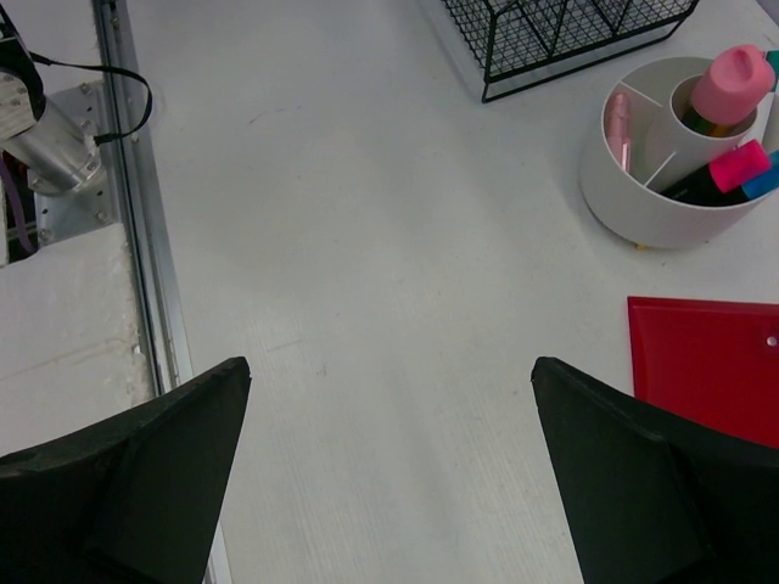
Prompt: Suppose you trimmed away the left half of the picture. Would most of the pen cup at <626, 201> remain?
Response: yes

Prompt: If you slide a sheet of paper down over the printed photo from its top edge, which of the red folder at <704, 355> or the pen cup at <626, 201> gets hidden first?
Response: the pen cup

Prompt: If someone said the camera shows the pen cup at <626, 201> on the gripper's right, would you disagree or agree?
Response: agree

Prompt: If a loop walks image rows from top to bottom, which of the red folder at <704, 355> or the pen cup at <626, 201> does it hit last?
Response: the red folder

